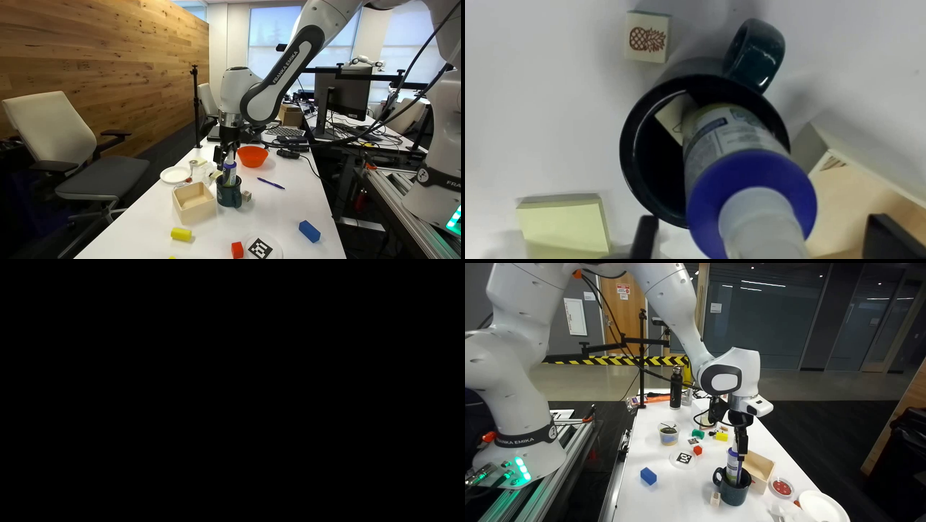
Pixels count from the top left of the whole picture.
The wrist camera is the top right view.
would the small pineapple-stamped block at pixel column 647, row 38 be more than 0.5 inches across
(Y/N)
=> Y.
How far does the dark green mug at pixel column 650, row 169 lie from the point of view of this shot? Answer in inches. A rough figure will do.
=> Around 10 inches.
